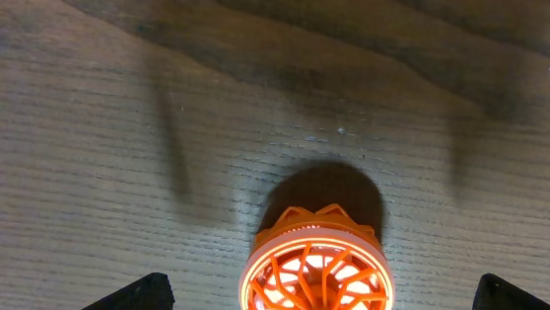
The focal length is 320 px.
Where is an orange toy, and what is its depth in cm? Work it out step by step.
Location: (316, 285)
Edges: (239, 285), (391, 274)
Size in pixels = √((391 - 239)² + (285 - 274)²) = 152 px
Physical size ≈ 5.0 cm
Depth = focal length · physical size / size in pixels = 320 · 5.0 / 152 = 10.5 cm
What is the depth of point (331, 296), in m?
0.104
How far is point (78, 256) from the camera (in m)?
0.125
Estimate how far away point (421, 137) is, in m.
0.112
